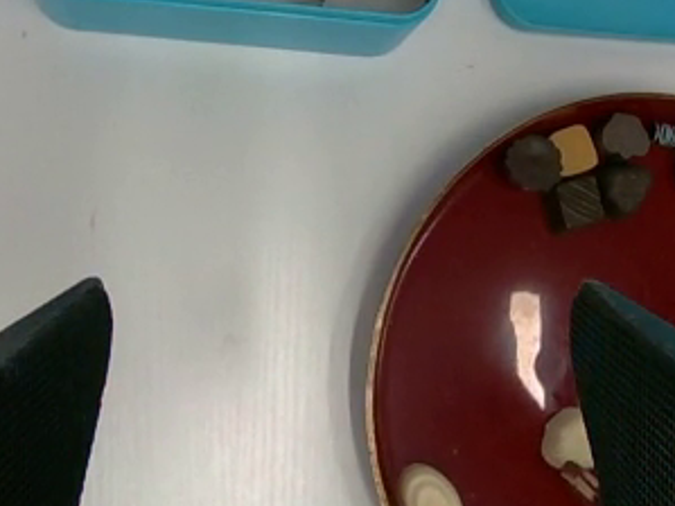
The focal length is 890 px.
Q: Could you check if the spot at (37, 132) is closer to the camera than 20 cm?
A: no
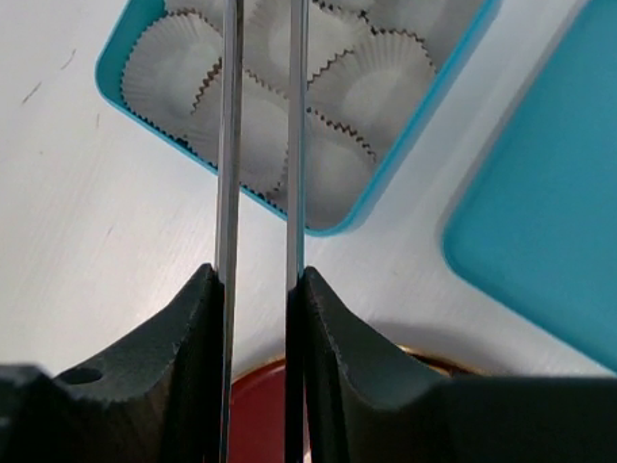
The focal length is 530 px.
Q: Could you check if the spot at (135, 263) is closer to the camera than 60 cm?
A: yes
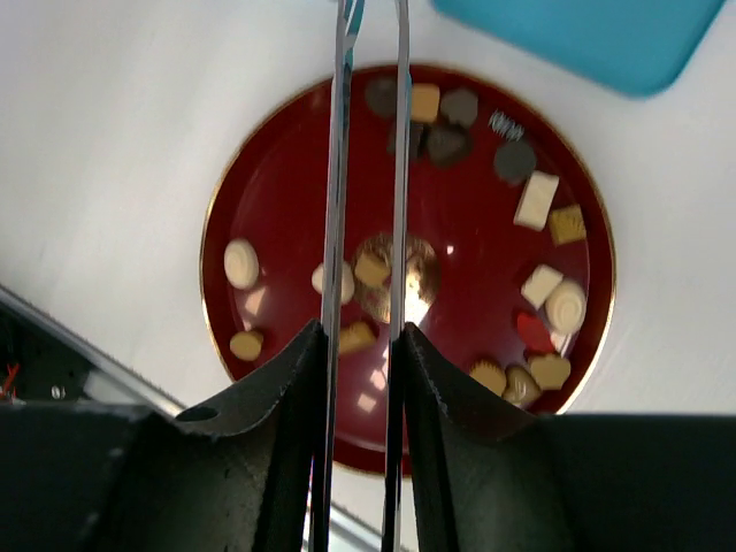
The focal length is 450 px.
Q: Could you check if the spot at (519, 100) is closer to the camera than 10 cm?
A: no
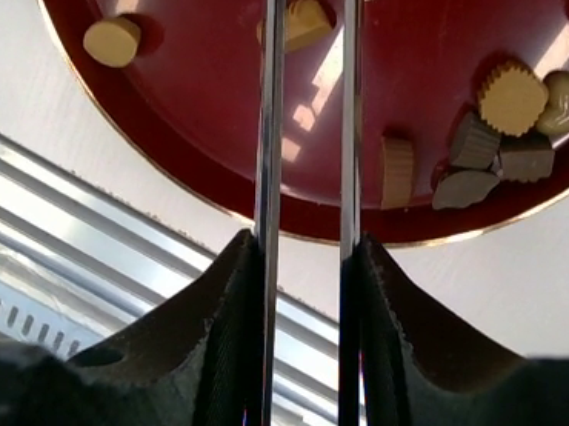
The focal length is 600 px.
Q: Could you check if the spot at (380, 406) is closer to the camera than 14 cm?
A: yes
